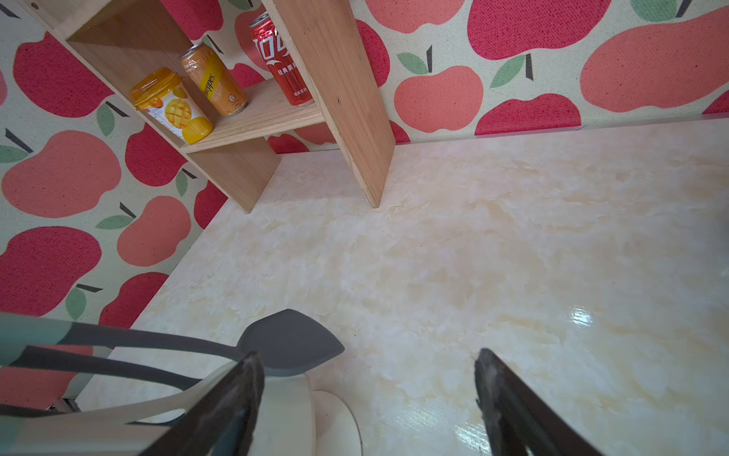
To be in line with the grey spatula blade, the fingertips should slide 0.074 meters to the left.
